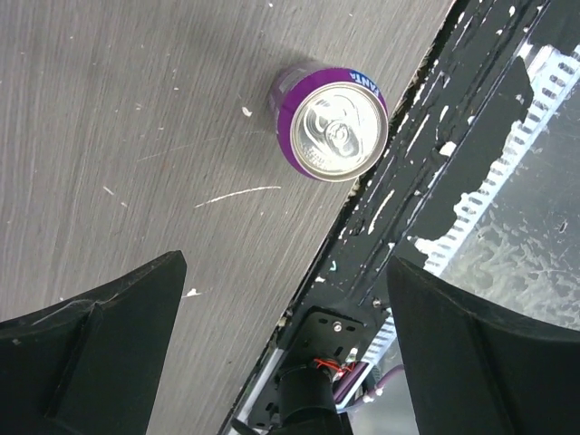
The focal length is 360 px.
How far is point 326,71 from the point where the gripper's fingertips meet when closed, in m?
0.105

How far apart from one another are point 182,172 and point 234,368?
24.5cm

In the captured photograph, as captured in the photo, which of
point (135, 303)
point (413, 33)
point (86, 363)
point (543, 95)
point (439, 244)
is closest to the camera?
point (86, 363)

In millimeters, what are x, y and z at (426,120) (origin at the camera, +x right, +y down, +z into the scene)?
(119, -86, 309)

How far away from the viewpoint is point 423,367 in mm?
108

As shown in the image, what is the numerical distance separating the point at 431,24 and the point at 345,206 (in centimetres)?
16.5

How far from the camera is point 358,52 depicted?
28.0cm

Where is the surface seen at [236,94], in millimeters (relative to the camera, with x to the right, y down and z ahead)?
(-43, -100, 284)

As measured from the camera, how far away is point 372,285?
0.380m

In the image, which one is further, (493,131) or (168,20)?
(493,131)

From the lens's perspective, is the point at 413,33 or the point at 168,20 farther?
the point at 413,33

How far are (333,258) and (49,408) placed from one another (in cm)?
30.7

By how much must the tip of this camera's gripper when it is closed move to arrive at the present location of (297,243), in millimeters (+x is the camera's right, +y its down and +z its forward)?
(10, 7, 201)

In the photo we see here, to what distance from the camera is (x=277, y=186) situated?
32.2 centimetres

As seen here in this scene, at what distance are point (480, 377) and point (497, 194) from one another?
12.58 inches

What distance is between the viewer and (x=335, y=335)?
1.318ft

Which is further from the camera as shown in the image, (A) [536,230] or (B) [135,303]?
(A) [536,230]

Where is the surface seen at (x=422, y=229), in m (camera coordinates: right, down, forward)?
(0.133, 0.011, 0.356)

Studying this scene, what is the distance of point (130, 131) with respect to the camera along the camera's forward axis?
0.942 feet

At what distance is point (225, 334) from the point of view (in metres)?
0.393

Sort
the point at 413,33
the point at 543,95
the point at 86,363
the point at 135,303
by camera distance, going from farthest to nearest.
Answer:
the point at 543,95 > the point at 413,33 > the point at 135,303 > the point at 86,363

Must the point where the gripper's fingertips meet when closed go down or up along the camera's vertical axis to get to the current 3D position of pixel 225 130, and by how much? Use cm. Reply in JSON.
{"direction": "up", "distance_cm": 9.0}

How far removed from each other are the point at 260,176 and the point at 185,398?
300 mm

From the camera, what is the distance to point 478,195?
0.345 m

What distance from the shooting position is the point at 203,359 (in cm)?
40.6

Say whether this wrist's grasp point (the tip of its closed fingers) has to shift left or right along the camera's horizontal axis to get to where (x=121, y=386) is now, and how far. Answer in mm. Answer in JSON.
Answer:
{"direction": "left", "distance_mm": 42}

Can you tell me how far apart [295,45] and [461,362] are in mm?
255
